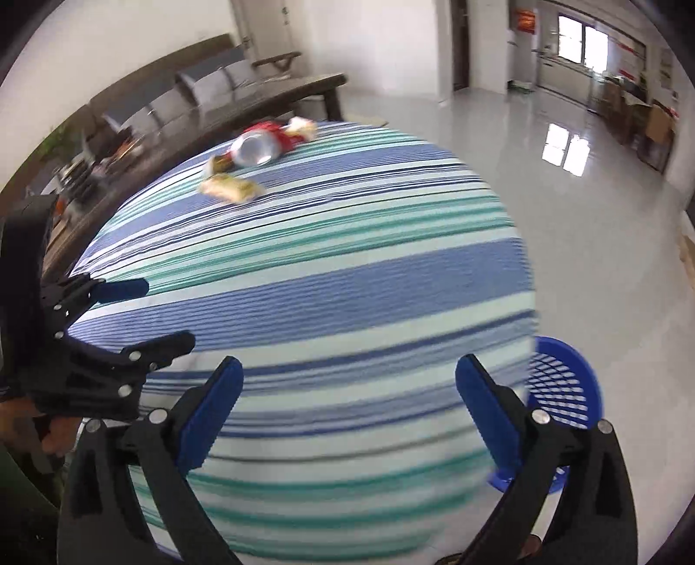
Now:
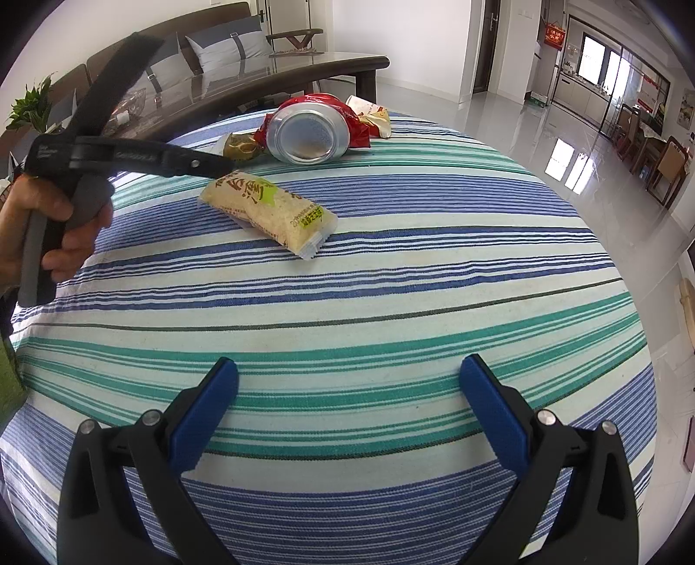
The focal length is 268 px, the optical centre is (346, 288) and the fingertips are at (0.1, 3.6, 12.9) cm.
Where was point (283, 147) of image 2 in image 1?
[242, 159]
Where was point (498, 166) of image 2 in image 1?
[389, 141]
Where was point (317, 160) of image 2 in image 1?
[263, 162]
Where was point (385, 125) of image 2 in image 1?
[311, 133]
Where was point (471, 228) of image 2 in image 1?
[342, 178]
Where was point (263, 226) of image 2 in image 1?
[226, 196]
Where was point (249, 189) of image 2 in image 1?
[220, 180]
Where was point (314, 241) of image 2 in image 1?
[249, 198]
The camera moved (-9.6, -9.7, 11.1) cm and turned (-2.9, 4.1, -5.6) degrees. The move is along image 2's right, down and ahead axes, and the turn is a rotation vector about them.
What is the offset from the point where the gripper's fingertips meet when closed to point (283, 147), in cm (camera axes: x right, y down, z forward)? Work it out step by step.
Same point in image 1: (242, 159)
Lens distortion: too large to triangulate
Estimated depth ≈ 18.7 cm
Right of the camera ≈ -5.0 cm
Down from the camera ≈ -11.1 cm
Offset = (right, down, depth) - fingertips = (-5.0, -11.1, 18.7) - (0.1, 3.6, 12.9) = (-5.1, -14.7, 5.8) cm
Between the fingers? no
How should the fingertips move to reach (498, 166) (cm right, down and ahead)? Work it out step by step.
Same point in image 1: (389, 141)
Lens distortion: too large to triangulate
Estimated depth ≈ 21.9 cm
Right of the camera ≈ 15.3 cm
Down from the camera ≈ -12.4 cm
Offset = (right, down, depth) - fingertips = (15.3, -12.4, 21.9) - (0.1, 3.6, 12.9) = (15.2, -16.0, 9.0) cm
Between the fingers? no
